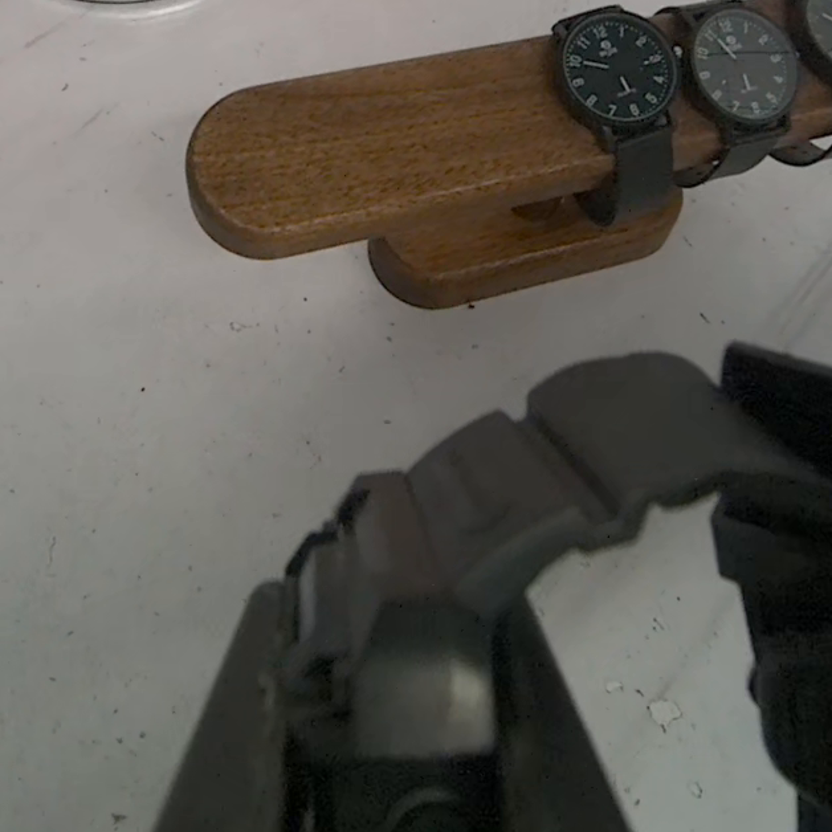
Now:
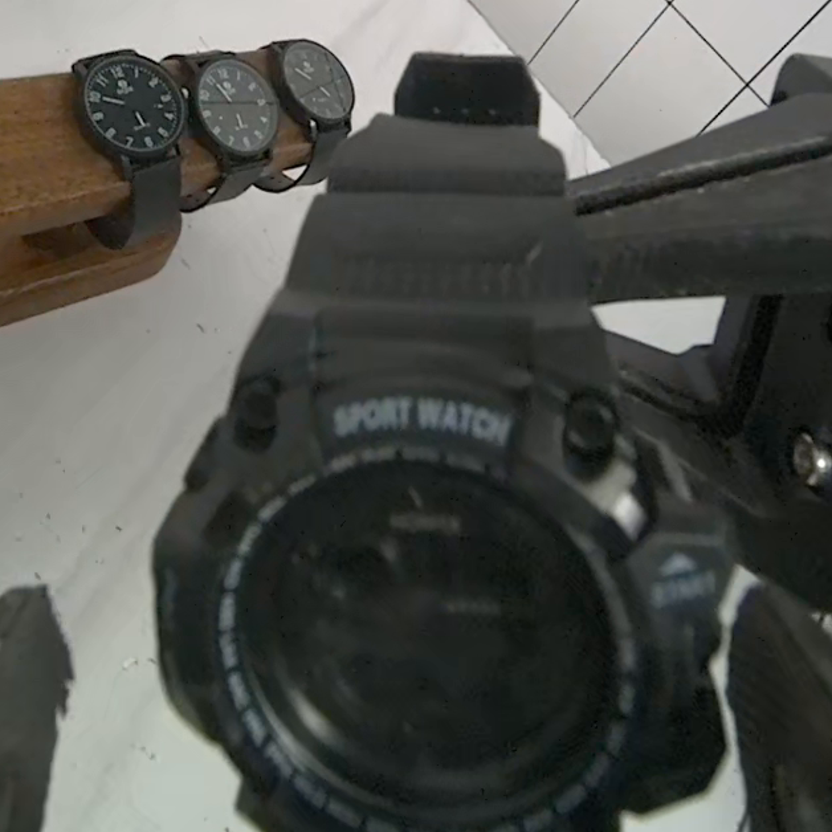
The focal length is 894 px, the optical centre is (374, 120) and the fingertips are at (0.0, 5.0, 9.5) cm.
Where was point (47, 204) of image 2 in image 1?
[523, 178]
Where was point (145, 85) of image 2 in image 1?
[630, 45]
